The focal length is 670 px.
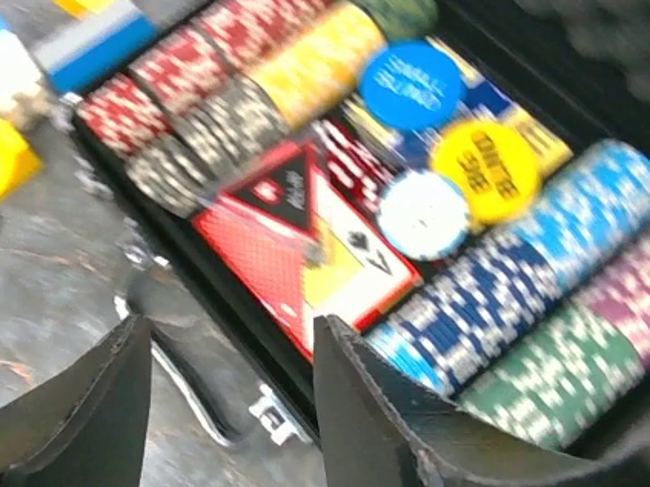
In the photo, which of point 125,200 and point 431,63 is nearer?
point 125,200

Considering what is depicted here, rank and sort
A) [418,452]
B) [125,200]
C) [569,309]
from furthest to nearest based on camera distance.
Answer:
[125,200], [569,309], [418,452]

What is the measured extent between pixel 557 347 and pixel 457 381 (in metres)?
0.042

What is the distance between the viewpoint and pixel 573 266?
0.300 m

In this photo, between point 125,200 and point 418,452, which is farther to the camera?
point 125,200

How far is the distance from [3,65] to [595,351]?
328mm

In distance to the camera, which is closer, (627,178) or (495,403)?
(495,403)

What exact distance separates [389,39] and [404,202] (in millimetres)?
90

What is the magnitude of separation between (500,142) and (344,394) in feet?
0.809

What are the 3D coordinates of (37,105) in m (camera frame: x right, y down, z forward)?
(-0.165, -0.080, 0.363)

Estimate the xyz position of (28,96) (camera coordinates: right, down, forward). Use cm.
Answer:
(-16.6, -8.3, 35.4)

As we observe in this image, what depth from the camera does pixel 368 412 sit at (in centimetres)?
9.1

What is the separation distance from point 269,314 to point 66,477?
9.16 inches

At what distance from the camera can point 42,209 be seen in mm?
355

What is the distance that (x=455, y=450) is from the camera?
3.00 inches

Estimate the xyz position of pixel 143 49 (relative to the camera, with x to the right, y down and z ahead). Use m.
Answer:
(-0.098, -0.104, 0.349)

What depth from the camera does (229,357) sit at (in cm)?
32.6

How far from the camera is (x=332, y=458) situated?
0.390 feet

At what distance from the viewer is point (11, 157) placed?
34.4 centimetres

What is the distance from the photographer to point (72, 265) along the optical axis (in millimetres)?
343

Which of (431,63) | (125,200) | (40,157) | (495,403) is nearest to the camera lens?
(495,403)

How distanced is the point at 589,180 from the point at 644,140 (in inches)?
1.40

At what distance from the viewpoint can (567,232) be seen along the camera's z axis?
30.0 cm
